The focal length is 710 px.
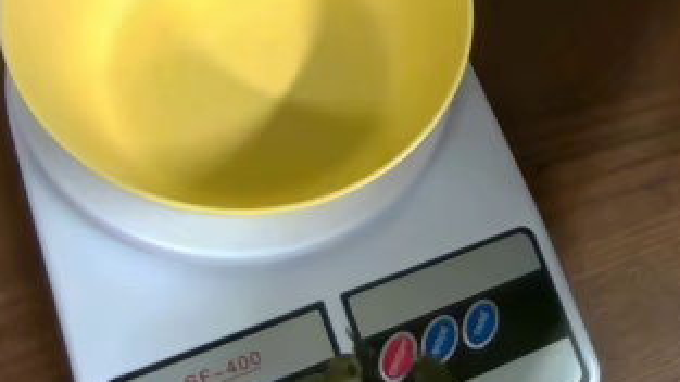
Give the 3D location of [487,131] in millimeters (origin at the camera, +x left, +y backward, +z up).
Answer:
(-52, -243, 21)

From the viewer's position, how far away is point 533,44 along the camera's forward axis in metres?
0.282

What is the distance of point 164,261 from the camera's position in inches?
8.69

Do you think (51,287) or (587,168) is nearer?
(51,287)

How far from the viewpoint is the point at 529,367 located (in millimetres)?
227

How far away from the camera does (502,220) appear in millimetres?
235

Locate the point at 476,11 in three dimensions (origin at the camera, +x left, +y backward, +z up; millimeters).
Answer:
(-57, -285, 74)

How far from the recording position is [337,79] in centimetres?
22.3

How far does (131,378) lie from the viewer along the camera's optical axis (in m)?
0.213

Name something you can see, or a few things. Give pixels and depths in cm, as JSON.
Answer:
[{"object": "empty bowl", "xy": [237, 33], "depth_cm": 22.5}, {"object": "scale", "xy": [561, 370], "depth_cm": 22.8}]

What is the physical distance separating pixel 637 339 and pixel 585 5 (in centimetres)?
13.9

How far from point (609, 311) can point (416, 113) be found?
0.118m

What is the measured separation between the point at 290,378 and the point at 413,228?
0.197ft

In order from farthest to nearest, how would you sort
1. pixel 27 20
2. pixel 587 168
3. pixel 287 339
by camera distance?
pixel 587 168, pixel 287 339, pixel 27 20

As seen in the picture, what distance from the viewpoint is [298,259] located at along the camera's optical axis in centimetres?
22.4

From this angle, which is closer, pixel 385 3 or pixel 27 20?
pixel 27 20

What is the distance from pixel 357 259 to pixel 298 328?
0.091ft

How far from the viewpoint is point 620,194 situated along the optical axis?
266 mm
